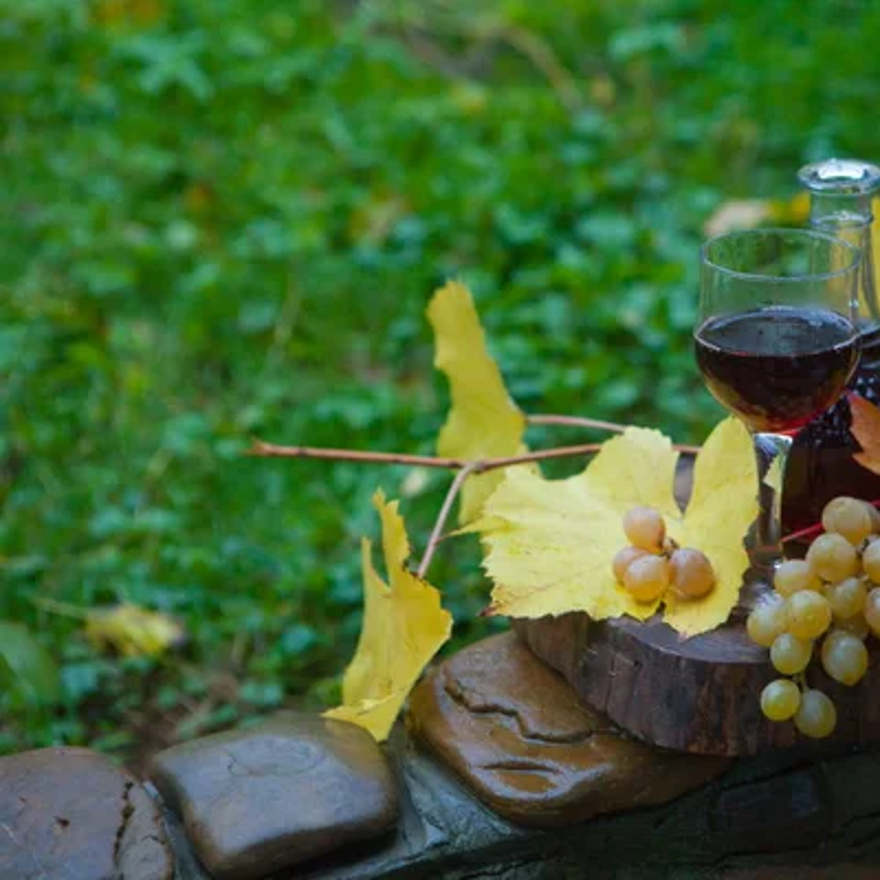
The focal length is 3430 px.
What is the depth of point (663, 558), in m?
1.41
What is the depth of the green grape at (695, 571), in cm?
141.2
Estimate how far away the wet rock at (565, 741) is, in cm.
143.9
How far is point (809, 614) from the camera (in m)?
1.39
